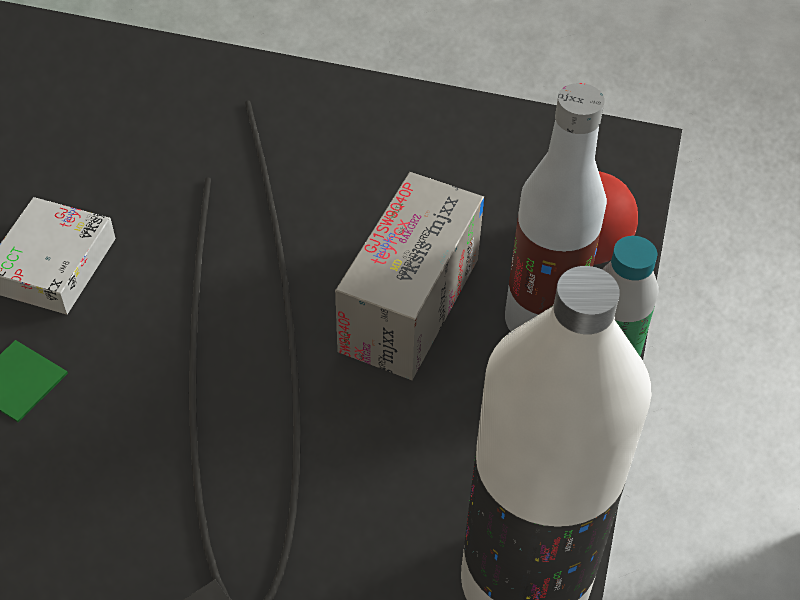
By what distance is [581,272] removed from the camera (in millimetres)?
599

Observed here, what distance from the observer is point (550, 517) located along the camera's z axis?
0.680 m

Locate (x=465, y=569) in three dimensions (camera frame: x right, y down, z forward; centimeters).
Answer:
(4.3, 17.7, 80.7)

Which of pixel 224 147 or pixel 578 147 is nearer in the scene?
pixel 578 147

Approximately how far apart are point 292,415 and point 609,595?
743 millimetres

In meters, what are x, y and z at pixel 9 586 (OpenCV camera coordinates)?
(-0.262, 0.192, 0.825)

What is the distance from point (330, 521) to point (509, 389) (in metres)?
0.272

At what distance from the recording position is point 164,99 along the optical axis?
1123 millimetres

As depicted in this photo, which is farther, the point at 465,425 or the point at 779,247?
the point at 779,247

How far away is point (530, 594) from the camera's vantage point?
29.79 inches

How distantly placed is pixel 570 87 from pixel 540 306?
185mm

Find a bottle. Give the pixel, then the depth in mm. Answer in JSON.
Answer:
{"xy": [558, 207], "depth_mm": 840}

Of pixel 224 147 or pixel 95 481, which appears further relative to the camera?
pixel 224 147

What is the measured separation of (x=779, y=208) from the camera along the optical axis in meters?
1.923

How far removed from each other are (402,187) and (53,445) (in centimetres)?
32.4

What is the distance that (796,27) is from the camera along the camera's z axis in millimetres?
2197

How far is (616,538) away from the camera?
61.52 inches

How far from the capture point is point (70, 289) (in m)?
0.961
